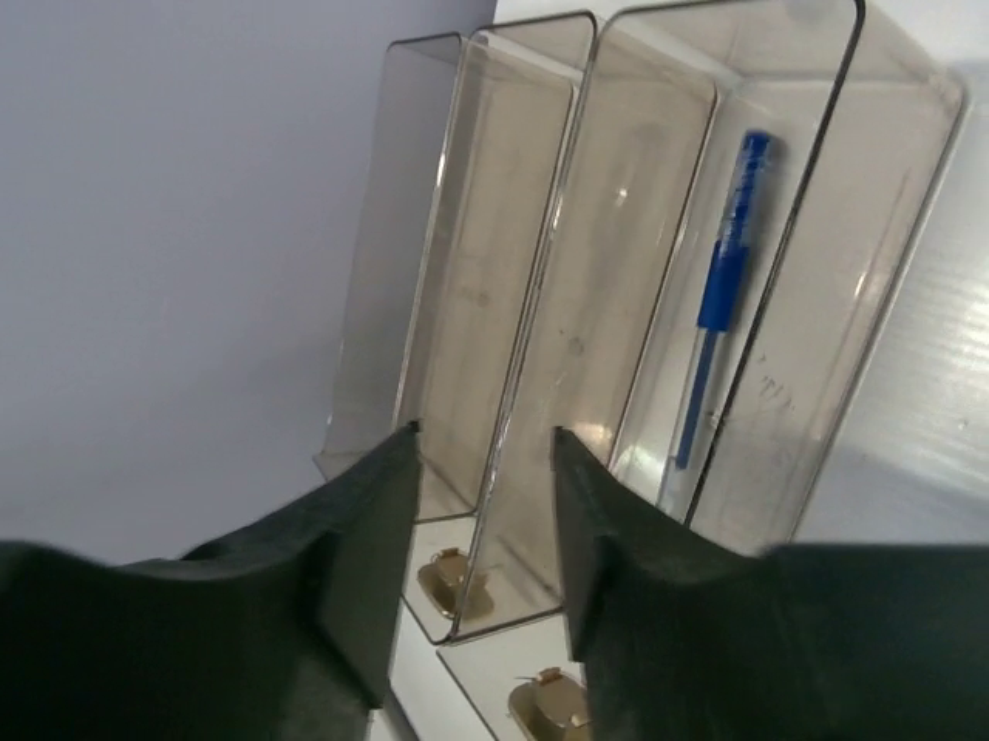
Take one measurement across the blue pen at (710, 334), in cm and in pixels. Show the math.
True size ~ 11.6 cm
Endpoints: (677, 468), (761, 132)
Size in pixels = sqrt((761 - 677)**2 + (468 - 132)**2) = 346 px
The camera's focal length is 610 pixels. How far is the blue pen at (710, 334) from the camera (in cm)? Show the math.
Depth = focal length * true size / size in pixels = 610 * 11.6 / 346 = 20.5 cm
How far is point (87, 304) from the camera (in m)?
0.31
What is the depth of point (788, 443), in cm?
18.5
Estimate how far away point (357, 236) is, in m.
0.37
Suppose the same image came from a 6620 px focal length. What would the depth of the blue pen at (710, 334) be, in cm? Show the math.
Depth = focal length * true size / size in pixels = 6620 * 11.6 / 346 = 221.9 cm
